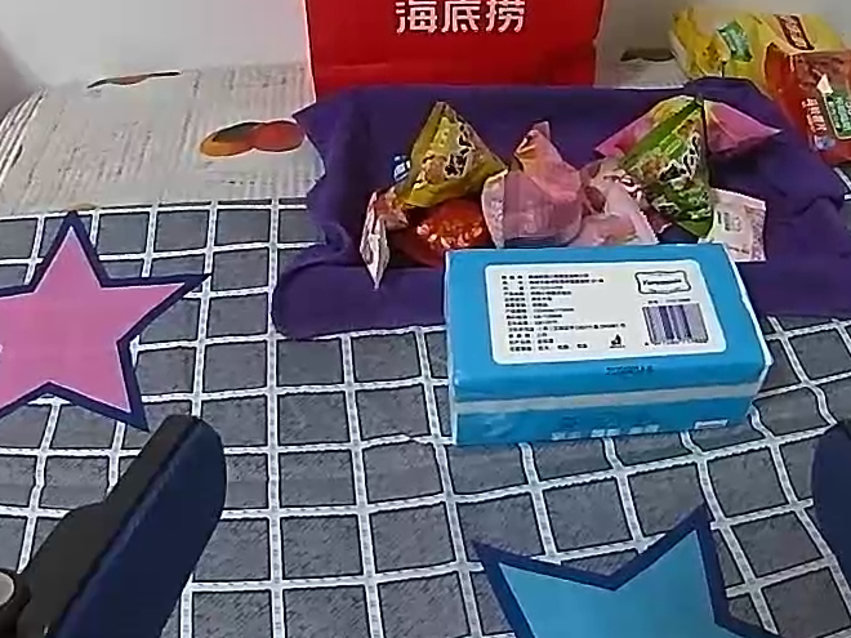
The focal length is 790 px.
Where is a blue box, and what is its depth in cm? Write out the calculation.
Location: (636, 339)
Endpoints: (447, 348), (760, 333)
Apparent span = sqrt((760 - 447)^2 + (348 - 333)^2) = 313 px
Physical span ≈ 15.4 cm
Distance = focal length * physical span / apparent span = 790 * 15.4 / 313 = 38.9 cm
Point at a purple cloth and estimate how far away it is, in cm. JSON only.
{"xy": [815, 270], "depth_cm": 45.7}
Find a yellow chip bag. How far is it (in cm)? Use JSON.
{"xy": [714, 43], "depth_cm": 65.6}
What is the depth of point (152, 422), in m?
0.376
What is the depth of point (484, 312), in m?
0.382
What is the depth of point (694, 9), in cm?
70.2
